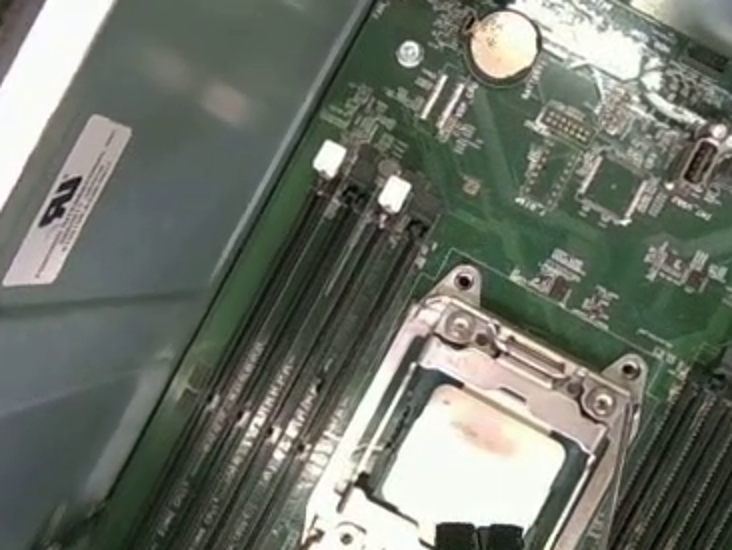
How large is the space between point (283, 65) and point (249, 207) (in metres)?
0.050

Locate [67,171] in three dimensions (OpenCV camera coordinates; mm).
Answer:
(-46, -16, 125)

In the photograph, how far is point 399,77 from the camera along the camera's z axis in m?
0.236

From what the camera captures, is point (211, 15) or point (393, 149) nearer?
point (211, 15)

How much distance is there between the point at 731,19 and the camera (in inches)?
9.42

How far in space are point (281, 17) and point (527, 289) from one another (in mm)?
106

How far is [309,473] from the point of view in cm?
23.8

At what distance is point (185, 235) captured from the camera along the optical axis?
194mm

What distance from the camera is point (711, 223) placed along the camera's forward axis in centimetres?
22.8

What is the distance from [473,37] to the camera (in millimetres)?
228

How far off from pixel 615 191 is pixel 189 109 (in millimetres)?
131

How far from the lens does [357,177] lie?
220mm

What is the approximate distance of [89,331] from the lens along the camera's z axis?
0.552 ft

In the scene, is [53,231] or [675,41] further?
[675,41]

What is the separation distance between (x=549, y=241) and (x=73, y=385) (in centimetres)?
13.4

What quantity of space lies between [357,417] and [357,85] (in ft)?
0.323

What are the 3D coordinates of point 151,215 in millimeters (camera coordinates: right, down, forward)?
(-44, -12, 167)

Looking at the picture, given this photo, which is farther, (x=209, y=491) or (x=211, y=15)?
(x=209, y=491)

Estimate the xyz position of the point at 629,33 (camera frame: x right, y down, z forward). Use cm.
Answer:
(7.8, -7.2, 22.9)

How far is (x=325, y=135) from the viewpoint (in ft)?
0.781

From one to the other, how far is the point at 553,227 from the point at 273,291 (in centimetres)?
8.5
